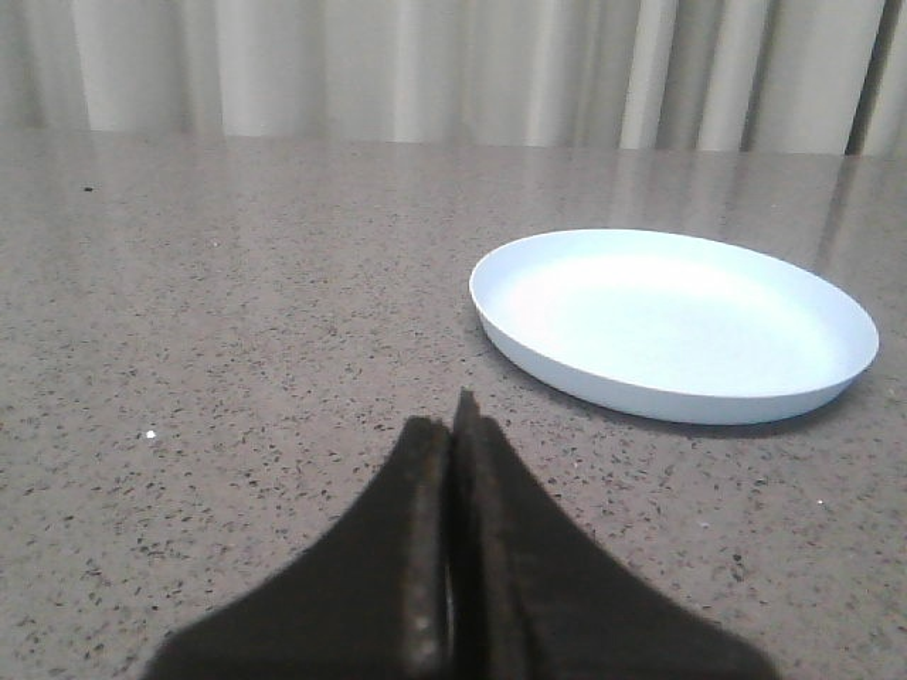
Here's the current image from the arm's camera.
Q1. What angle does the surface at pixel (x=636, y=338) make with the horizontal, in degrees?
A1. 0 deg.

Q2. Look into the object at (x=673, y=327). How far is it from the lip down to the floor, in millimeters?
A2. 20 millimetres.

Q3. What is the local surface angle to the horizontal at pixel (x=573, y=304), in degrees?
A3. 0 deg.

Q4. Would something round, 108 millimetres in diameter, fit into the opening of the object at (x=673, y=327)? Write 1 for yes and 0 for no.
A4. 1

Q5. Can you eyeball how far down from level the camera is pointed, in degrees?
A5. 28 deg.

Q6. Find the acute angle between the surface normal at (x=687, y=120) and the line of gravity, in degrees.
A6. 88 deg.

